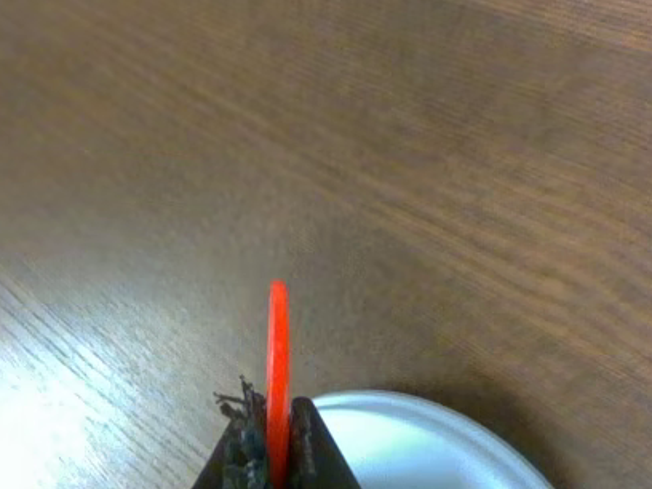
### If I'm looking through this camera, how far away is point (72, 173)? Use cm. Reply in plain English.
Roughly 31.0 cm from the viewpoint.

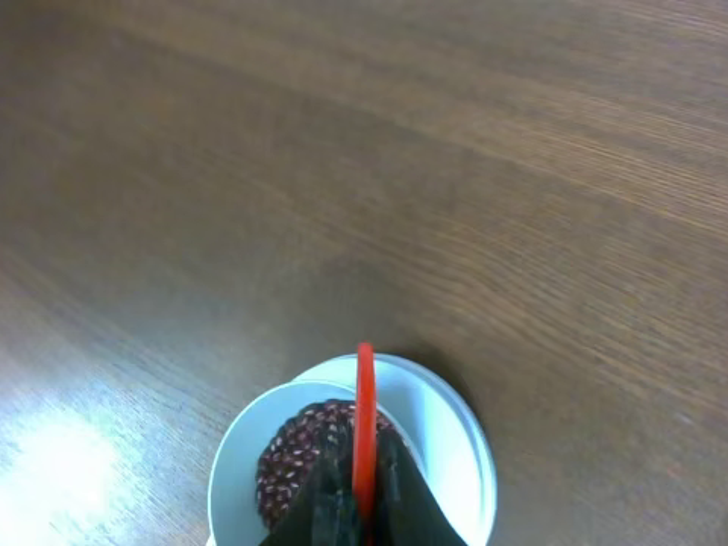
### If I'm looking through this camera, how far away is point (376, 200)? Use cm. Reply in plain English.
Roughly 35.5 cm from the viewpoint.

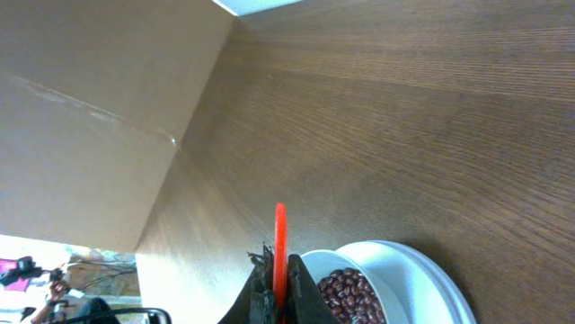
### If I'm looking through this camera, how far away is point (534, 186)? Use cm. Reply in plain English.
Roughly 20.7 cm from the viewpoint.

